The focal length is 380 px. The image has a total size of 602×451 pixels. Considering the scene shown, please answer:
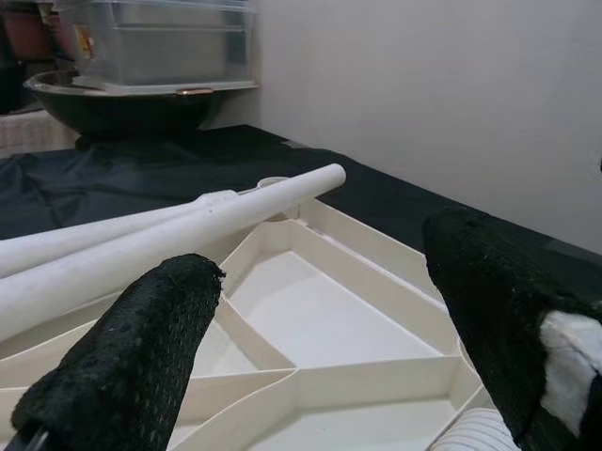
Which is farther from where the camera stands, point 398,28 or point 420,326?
point 398,28

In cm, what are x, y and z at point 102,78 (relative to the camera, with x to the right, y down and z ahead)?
(-34.5, -27.0, 63.0)

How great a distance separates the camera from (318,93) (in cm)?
65.3

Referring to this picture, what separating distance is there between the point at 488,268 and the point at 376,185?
48.1cm

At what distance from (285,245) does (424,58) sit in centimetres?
33.7

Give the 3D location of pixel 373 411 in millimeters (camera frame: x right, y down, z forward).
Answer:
(41, 103, 221)

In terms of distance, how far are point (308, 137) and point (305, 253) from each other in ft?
1.289

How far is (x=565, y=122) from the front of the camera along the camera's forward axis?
42.3cm

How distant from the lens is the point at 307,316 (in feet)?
0.953

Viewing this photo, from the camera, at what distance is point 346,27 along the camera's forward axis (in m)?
0.572

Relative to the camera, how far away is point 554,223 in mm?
459

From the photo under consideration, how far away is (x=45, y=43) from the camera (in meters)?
0.846

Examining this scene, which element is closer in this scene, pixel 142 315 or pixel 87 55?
pixel 142 315

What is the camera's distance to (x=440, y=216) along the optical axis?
99mm

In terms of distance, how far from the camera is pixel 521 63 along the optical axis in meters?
0.436

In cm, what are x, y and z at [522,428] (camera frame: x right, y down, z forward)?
(3.8, 3.4, 6.6)

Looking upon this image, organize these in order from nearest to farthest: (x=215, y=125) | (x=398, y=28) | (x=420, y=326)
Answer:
1. (x=420, y=326)
2. (x=398, y=28)
3. (x=215, y=125)

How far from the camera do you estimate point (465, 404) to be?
0.196 meters

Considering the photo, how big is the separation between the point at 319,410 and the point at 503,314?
0.176 meters

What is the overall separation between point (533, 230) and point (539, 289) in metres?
0.485

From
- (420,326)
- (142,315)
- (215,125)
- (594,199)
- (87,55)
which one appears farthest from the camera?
(215,125)

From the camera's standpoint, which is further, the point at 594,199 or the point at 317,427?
the point at 594,199

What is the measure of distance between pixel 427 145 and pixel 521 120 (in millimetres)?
124
